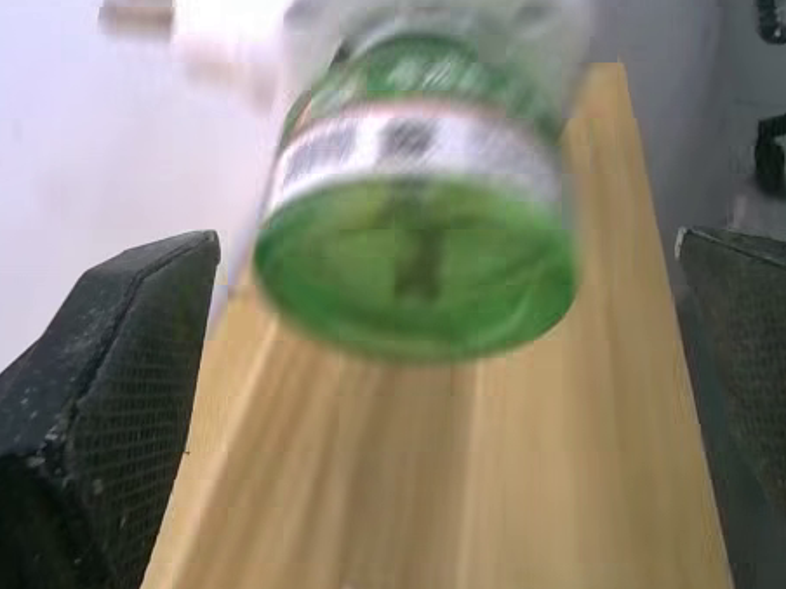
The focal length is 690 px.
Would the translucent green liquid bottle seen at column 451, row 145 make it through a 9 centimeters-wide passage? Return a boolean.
true
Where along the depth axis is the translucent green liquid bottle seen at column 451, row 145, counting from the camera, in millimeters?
90 millimeters
